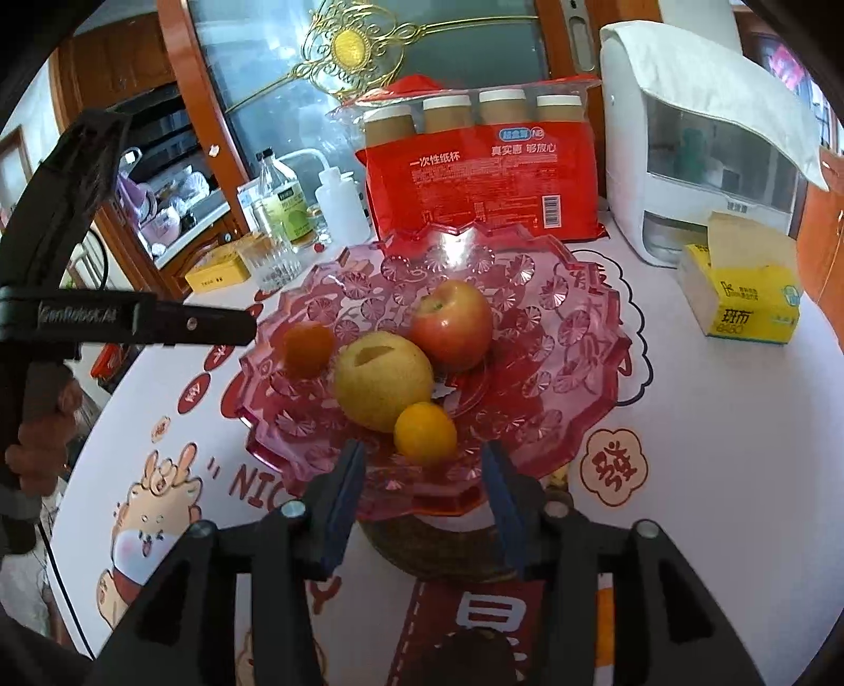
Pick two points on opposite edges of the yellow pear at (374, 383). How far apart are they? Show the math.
Actual size ≈ 6.4 cm
Opposite edges: (343, 411), (417, 347)
Size in the image = √((417 − 343)² + (411 − 347)²) = 98 px
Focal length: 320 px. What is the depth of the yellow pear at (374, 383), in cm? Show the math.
Depth = focal length × actual size ÷ size in the image = 320 × 6.4 ÷ 98 = 20.9 cm
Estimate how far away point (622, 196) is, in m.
0.29
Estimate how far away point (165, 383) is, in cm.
35.8
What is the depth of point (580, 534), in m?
0.06
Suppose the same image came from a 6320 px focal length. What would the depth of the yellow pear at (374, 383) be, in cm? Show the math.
Depth = focal length × actual size ÷ size in the image = 6320 × 6.4 ÷ 98 = 412.7 cm
